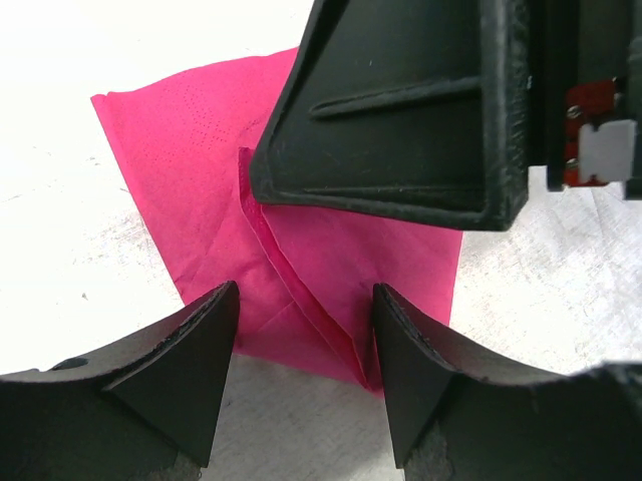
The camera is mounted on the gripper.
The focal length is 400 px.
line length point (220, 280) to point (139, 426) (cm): 8.5
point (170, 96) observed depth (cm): 16.6
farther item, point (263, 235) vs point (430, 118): point (263, 235)
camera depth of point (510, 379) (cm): 6.1
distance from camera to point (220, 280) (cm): 15.4
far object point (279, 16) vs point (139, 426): point (279, 16)
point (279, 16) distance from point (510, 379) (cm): 18.8
